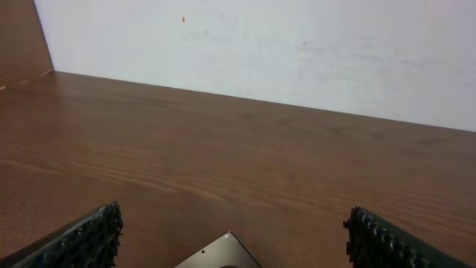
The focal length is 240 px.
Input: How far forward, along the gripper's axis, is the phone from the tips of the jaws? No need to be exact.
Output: About 10 cm.
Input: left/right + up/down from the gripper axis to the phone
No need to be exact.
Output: Left by 1 cm and down by 15 cm.
